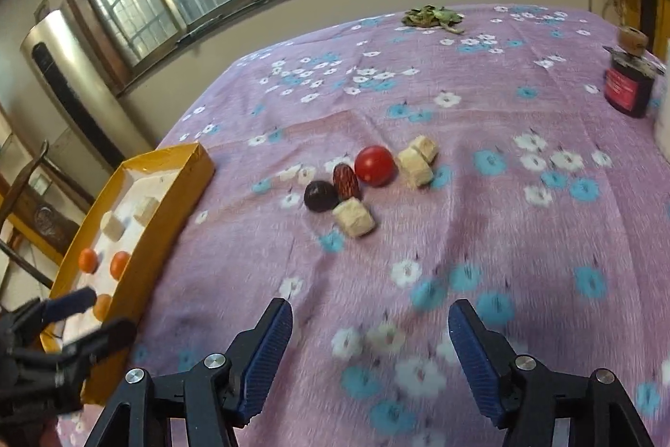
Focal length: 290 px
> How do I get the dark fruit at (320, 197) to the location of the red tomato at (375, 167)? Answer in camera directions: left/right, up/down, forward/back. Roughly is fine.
4 centimetres to the right, 2 centimetres up, 1 centimetre back
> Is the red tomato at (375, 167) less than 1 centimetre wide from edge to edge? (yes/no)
No
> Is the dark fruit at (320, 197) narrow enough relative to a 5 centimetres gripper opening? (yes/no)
Yes
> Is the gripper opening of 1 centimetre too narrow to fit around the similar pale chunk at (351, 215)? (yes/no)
Yes
